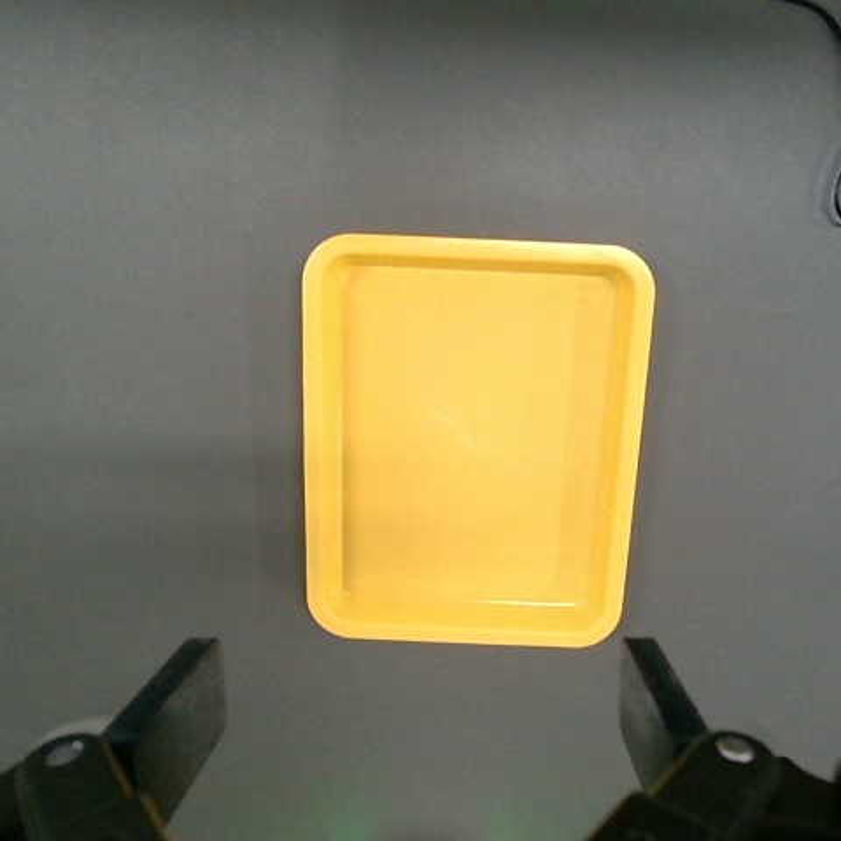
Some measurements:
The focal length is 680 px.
Ignore everything else; how wide is the yellow tray seen at (x=475, y=438)?
(A) 0.14 metres
(B) 0.27 metres
(C) 0.07 metres
(D) 0.04 metres
B
Distance of the yellow tray seen at (x=475, y=438) from the lens?
(A) 1.17 metres
(B) 0.56 metres
B
